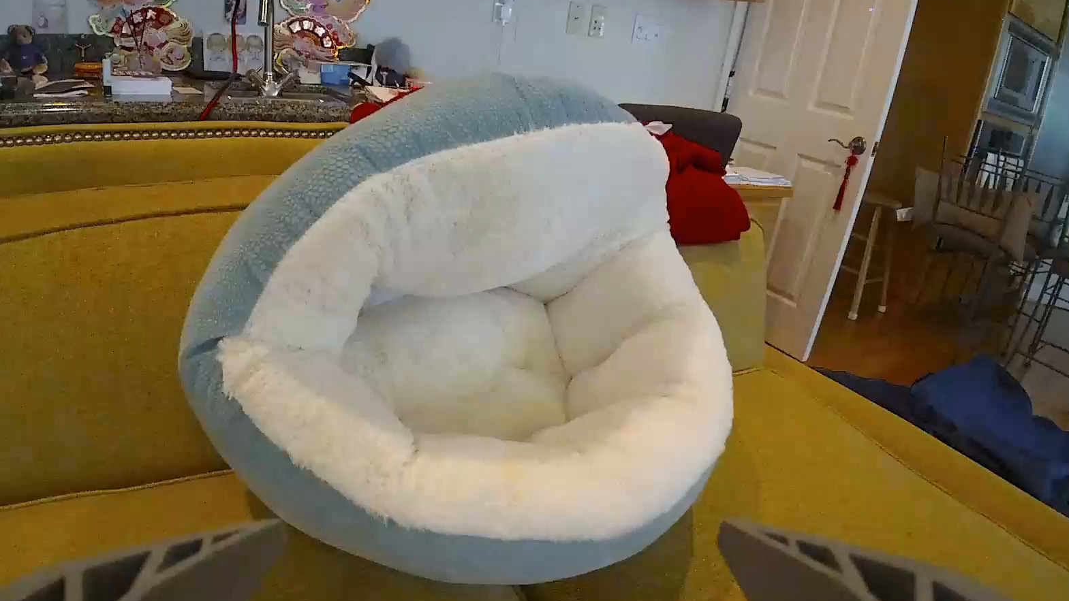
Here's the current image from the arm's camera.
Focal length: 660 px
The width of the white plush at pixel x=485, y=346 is 0.24 m.
